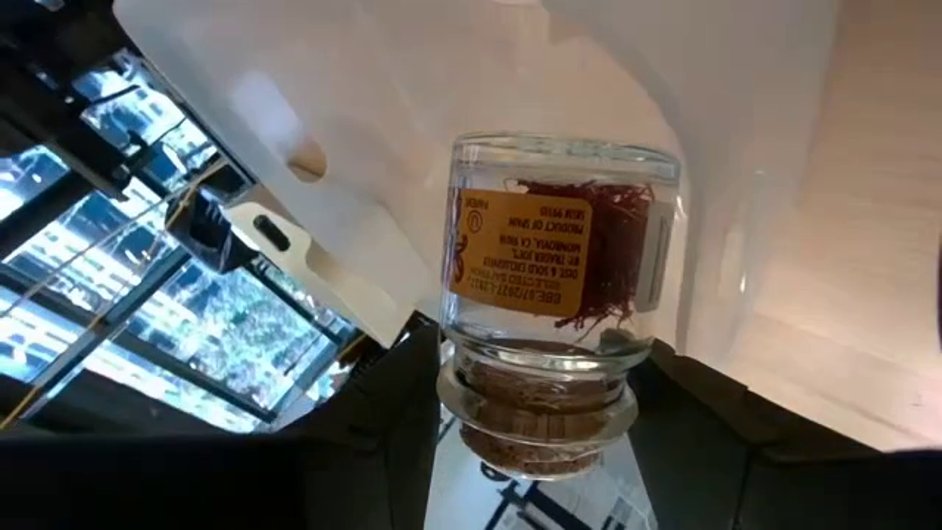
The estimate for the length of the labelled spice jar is 56 mm.
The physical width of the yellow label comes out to 21 mm.
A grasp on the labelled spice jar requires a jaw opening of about 35 mm.
